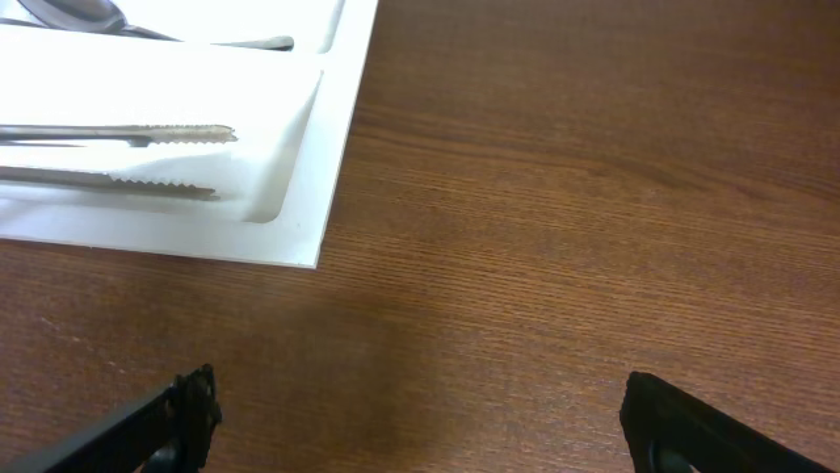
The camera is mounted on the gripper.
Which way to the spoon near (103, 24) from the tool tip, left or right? Left.
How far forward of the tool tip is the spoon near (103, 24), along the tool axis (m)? Around 0.237 m.
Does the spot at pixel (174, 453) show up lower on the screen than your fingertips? Yes.
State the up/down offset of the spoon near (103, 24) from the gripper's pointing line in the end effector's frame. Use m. 0.082 m up.
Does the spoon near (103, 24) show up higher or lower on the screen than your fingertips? Higher.
